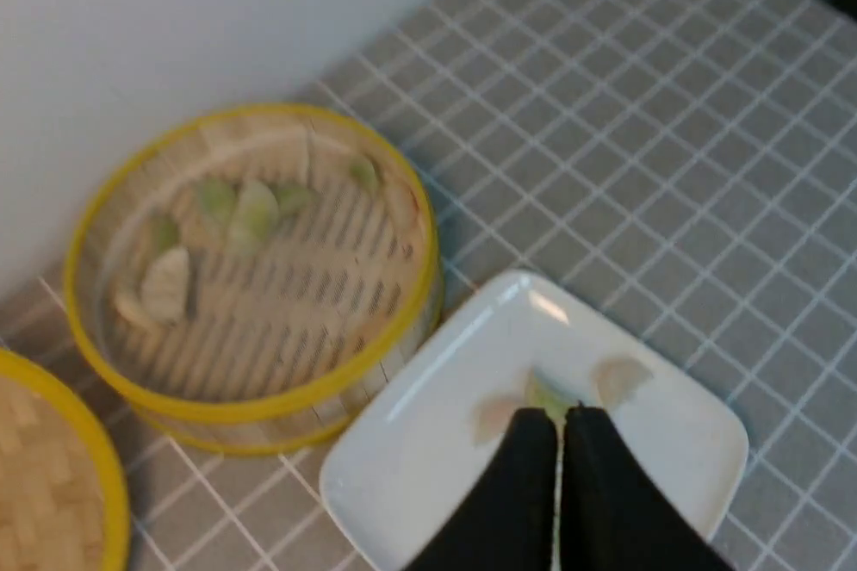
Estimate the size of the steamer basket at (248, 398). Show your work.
True span ≈ 26.5 cm
Opposite edges: (133, 406), (379, 135)
Apparent span = √((379 − 133)² + (406 − 135)²) = 366 px
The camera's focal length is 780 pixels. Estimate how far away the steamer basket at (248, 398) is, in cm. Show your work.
Distance = focal length × true span ÷ apparent span = 780 × 26.5 ÷ 366 = 56.5 cm
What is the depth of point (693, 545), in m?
0.078
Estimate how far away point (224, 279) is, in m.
0.587
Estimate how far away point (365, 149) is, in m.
0.633
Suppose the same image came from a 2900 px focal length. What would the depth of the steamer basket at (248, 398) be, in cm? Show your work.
Distance = focal length × true span ÷ apparent span = 2900 × 26.5 ÷ 366 = 210.0 cm
